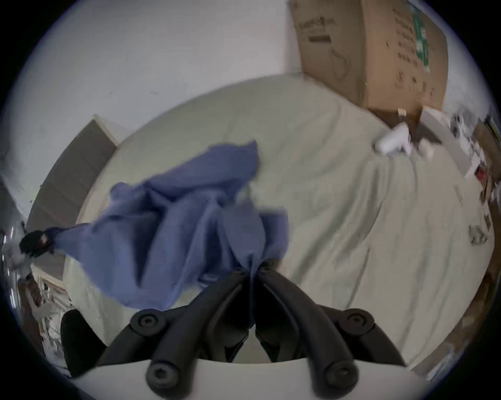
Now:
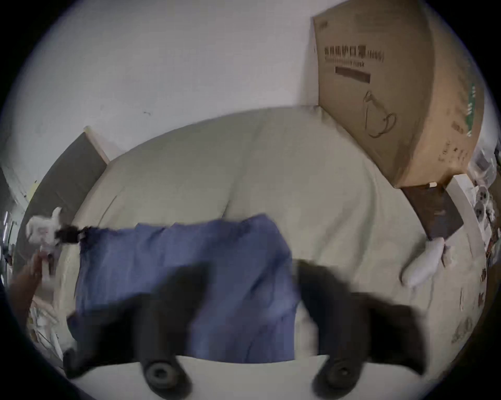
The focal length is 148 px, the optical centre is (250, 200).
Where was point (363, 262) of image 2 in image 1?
[334, 134]
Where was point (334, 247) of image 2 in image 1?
[310, 127]
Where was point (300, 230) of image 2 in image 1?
[285, 123]
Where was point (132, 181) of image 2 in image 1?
[150, 139]
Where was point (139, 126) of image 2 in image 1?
[147, 106]
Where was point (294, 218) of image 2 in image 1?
[280, 119]
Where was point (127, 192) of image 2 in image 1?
[147, 146]
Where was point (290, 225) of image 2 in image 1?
[278, 122]
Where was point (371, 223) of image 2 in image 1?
[338, 119]
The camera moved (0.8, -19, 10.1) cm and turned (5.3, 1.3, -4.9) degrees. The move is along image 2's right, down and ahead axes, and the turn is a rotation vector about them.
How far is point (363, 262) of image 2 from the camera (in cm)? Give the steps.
Match in image 1: (334, 134)
Lens distortion: too large to triangulate
Depth by eye ≈ 16.6 cm
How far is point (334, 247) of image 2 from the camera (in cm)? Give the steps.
Match in image 1: (310, 127)
Lens distortion: too large to triangulate
Depth by eye ≈ 19.3 cm
